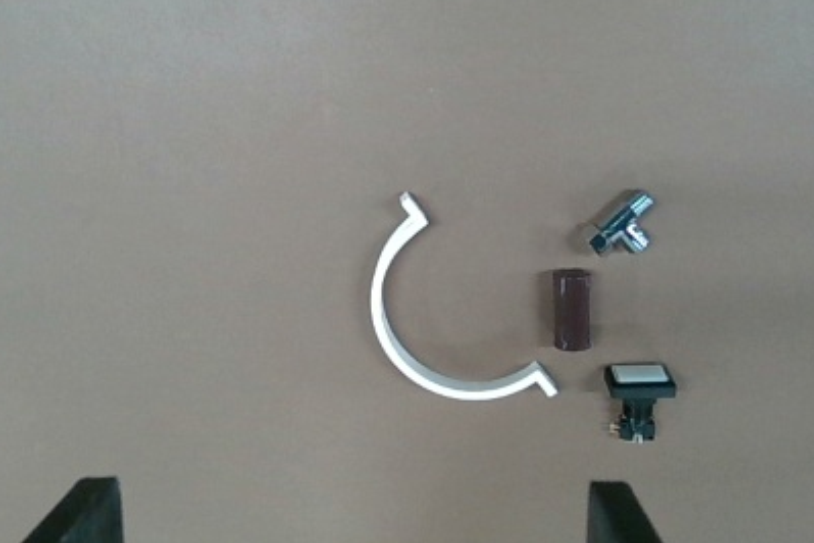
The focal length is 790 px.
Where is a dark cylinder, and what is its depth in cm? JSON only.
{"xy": [572, 284], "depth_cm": 61.5}
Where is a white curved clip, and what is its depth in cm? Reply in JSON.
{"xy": [435, 382], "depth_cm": 63.9}
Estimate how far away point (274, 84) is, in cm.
62.4
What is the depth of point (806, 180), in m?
0.614
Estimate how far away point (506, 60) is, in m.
0.610
